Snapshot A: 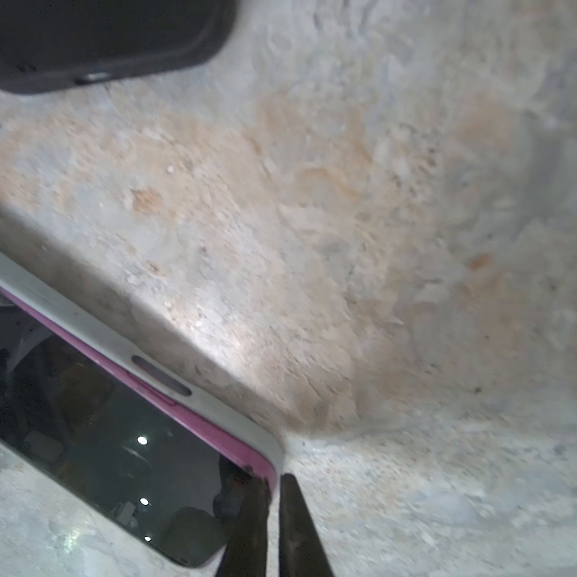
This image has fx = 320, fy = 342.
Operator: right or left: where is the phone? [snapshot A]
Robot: left
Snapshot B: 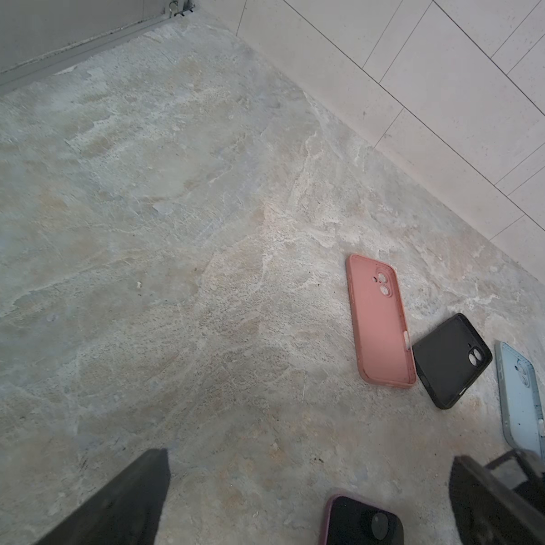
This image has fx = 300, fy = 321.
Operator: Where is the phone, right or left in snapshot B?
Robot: right
